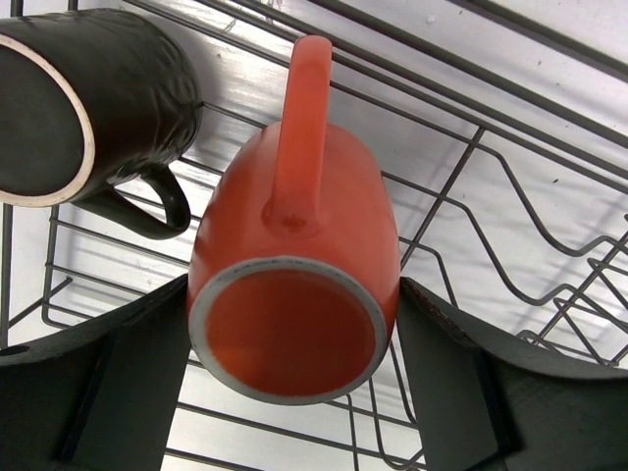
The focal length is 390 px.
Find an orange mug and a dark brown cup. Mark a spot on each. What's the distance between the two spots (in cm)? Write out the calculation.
Orange mug: pixel (292, 288), depth ≈ 10.4 cm
Dark brown cup: pixel (101, 105), depth ≈ 11.1 cm
Difference in the image plane ≈ 7.7 cm
Depth difference = 11.1 − 10.4 = 0.7 cm
Straight-line distance = √(difference in the image plane² + depth difference²) = √(7.7² + 0.7²) = 7.7 cm
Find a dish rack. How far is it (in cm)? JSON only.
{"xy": [502, 172], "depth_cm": 21.8}
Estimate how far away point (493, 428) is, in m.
0.069
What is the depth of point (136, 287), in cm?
25.7
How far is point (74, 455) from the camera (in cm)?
7.5
